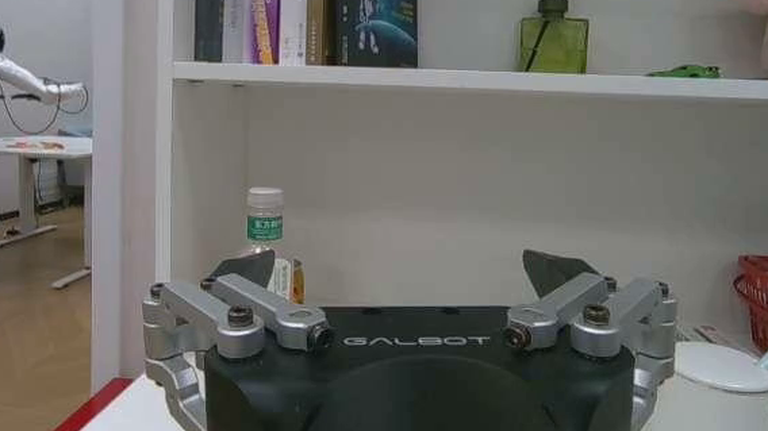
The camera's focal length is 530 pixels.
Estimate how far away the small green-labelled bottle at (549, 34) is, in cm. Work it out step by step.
Physical span ~ 9.0 cm
Opposite edges: (519, 33), (587, 36)
Apparent span = sqrt((587 - 519)**2 + (36 - 33)**2) = 68 px
Distance = focal length * physical span / apparent span = 530 * 9.0 / 68 = 70.1 cm
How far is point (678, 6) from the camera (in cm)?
74.2
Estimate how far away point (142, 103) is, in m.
0.856
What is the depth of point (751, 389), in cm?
41.6
